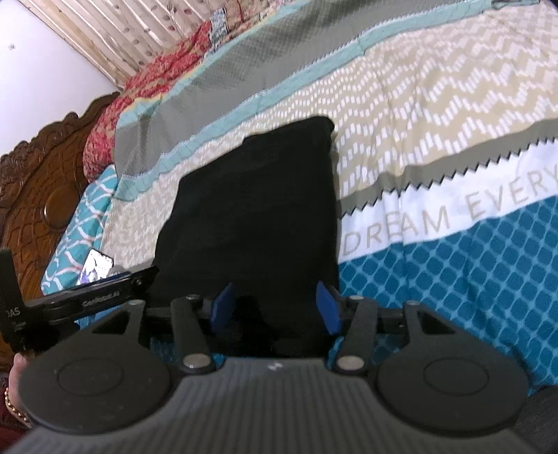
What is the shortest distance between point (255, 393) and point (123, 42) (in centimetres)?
176.4

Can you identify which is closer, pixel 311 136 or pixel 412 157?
pixel 412 157

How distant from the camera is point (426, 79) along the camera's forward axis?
8.05 inches

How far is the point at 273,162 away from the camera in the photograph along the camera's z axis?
0.24 m

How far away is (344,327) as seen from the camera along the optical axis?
86 mm

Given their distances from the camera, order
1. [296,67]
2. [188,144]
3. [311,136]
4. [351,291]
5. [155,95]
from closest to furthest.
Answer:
[351,291]
[311,136]
[296,67]
[188,144]
[155,95]

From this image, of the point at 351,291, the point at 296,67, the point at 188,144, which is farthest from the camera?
the point at 188,144

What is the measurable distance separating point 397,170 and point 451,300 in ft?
0.36

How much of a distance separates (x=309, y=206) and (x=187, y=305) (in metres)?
0.14

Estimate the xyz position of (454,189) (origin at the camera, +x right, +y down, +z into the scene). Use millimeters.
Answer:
(126, -25, 151)

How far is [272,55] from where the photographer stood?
0.56 m

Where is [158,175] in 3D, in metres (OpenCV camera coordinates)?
(-0.322, -0.136, 0.659)

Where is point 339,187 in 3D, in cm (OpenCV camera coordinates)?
(5.9, -3.5, 23.3)

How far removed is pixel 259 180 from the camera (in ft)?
0.76

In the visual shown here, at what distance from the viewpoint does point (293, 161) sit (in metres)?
0.23

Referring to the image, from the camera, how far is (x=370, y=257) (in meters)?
0.17

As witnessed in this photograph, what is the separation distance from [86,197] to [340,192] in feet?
3.47

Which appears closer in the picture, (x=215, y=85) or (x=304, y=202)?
(x=304, y=202)

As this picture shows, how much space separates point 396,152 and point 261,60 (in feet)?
1.76

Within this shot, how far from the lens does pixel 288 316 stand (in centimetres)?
14.7

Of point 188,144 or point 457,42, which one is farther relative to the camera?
point 188,144

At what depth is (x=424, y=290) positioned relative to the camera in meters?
0.14

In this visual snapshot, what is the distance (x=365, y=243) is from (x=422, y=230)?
4.3cm
